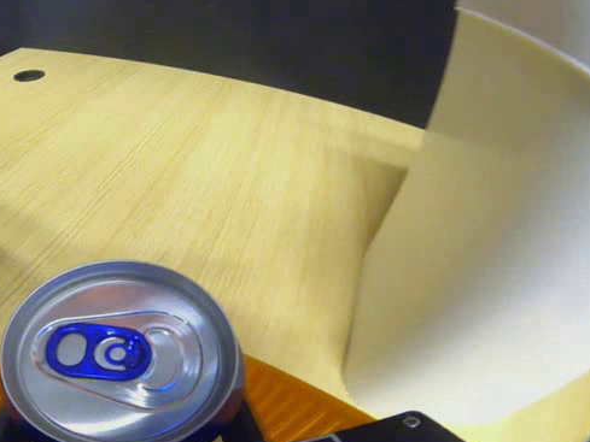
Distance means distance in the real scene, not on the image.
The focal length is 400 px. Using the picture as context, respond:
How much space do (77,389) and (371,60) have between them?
0.504 m

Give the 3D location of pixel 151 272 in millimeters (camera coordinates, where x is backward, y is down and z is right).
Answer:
(-111, 18, -43)

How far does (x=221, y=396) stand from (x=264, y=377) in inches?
1.26

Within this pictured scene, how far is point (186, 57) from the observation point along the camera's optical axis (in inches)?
18.21

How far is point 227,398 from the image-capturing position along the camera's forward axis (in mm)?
101

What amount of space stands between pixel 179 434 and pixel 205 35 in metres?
0.501

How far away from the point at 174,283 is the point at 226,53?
0.454 metres

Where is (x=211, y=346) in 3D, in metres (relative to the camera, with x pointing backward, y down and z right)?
(-0.107, 0.042, -0.022)

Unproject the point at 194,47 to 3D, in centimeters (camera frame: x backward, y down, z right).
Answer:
(-45.6, -26.2, -11.5)

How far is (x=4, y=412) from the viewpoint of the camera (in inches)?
3.05

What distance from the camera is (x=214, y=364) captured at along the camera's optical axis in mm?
105

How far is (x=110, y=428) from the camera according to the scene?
0.084 meters

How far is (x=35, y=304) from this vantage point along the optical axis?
0.093 m

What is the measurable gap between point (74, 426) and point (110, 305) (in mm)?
44

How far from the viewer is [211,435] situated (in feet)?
0.325

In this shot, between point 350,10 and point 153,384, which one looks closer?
point 153,384

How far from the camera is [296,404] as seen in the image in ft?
0.375

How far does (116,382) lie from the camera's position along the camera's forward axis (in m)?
0.091

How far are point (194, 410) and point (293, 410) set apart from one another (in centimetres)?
3.3
